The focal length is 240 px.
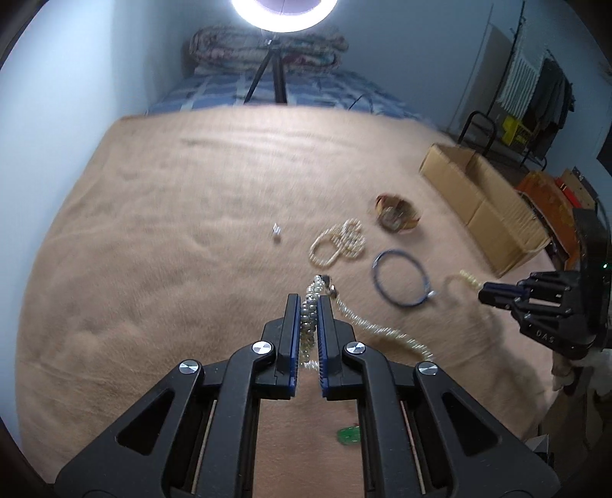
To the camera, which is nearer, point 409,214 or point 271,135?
point 409,214

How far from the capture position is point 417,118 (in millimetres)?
730

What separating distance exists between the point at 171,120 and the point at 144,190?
0.257m

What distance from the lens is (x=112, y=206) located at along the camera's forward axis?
240 mm

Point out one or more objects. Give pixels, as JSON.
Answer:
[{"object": "twisted white pearl necklace", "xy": [383, 330]}, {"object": "bracelet", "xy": [465, 276]}]

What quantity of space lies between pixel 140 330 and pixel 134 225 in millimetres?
134

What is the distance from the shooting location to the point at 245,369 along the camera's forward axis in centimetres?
6.5

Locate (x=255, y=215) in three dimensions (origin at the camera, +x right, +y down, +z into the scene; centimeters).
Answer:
(-5.9, -3.1, 26.8)

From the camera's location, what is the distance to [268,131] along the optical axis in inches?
16.16

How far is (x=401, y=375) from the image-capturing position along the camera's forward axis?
0.066 m

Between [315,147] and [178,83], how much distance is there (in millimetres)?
846

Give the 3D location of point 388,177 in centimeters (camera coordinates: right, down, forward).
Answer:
(13.6, -10.9, 36.9)

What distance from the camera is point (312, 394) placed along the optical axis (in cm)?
15.9

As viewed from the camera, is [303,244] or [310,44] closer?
[303,244]

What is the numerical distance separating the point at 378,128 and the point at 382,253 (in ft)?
1.289

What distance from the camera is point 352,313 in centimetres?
20.8

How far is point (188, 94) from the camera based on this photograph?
61.9 cm

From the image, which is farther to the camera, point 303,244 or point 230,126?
point 230,126
